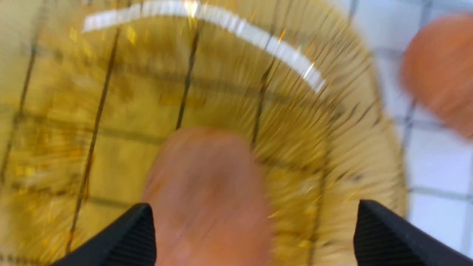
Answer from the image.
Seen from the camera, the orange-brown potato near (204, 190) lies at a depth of 19.0cm.
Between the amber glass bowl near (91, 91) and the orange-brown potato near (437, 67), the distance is 19.8cm.
